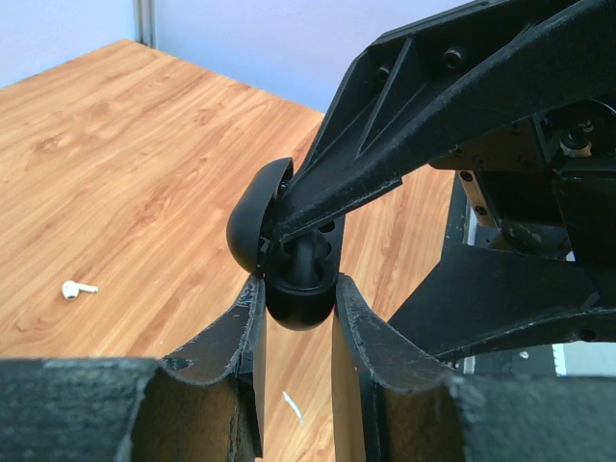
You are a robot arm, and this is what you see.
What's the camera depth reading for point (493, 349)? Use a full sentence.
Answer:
The range from the camera to point (493, 349) is 153 mm.
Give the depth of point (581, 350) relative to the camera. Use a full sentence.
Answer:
The distance from the camera to point (581, 350) is 505 mm.
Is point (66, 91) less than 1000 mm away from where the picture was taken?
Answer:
Yes
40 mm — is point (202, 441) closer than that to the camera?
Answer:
No
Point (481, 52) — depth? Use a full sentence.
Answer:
Point (481, 52) is at a depth of 119 mm.
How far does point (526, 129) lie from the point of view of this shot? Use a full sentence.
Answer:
Measured from the camera, point (526, 129) is 135 mm away.
